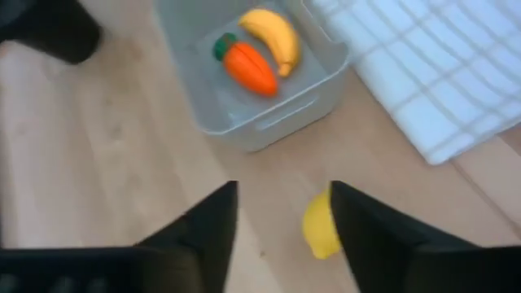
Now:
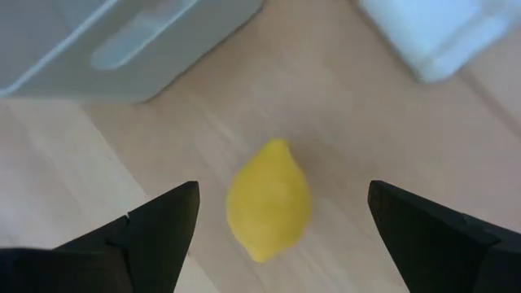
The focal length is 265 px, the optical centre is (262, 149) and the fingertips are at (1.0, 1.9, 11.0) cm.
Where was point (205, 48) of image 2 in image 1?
[299, 128]
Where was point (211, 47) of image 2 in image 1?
[299, 128]
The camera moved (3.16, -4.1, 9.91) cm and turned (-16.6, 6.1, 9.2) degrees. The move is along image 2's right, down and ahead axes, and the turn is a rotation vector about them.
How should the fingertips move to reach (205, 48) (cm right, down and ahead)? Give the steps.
Match in image 1: (299, 128)
Lens distortion: small
With the camera's turn undone = (299, 128) rotated by (16.6, -6.1, -9.2) degrees = (262, 44)
Disparity in x = 262 - 205 = 57 px
Pixels from centre = 262 - 262 = 0 px
Depth = (focal length * move right - pixels from centre * move ahead) / disparity = (265 * 3.16 - 0 * 9.91) / 57 = (837.4 - 0) / 57 = 837.4 / 57 = 14.7 cm
Right of the camera = (x - centre x) * depth / focal length = (205 - 262) * 14.7 / 265 = -3.2 cm
Down from the camera = (y - centre y) * depth / focal length = (48 - 149) * 14.7 / 265 = -5.6 cm
Offset = (right, down, depth) - fingertips = (-3.2, -5.6, 14.7) - (1.0, 1.9, 11.0) = (-4.2, -7.5, 3.7) cm
Between the fingers? no
